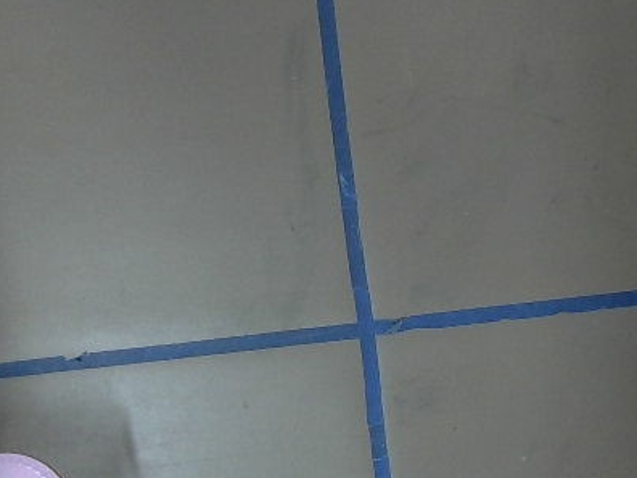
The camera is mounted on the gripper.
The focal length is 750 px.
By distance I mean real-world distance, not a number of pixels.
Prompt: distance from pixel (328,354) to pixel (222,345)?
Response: around 6.7 cm

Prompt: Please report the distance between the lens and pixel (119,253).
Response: around 47.8 cm

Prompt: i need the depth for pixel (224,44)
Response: around 45.9 cm

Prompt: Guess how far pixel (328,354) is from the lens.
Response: around 47.3 cm

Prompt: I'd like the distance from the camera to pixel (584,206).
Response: around 44.8 cm

